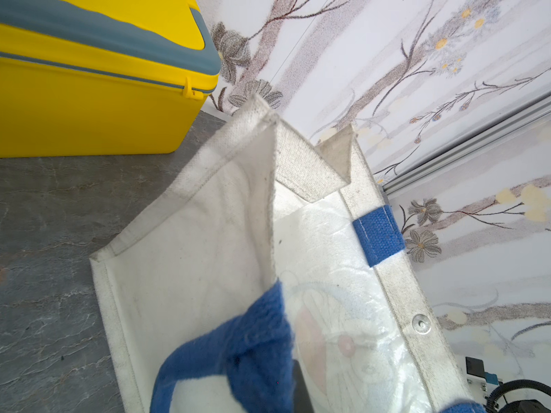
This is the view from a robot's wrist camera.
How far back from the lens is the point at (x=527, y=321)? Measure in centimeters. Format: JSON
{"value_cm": 54.0}

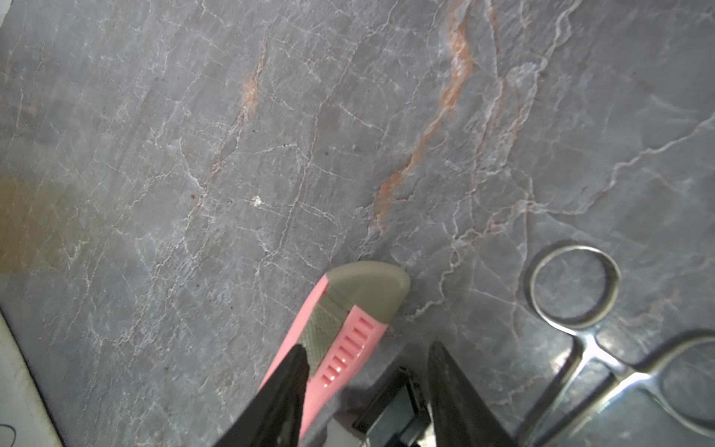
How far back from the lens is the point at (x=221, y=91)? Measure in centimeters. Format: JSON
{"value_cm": 15.5}

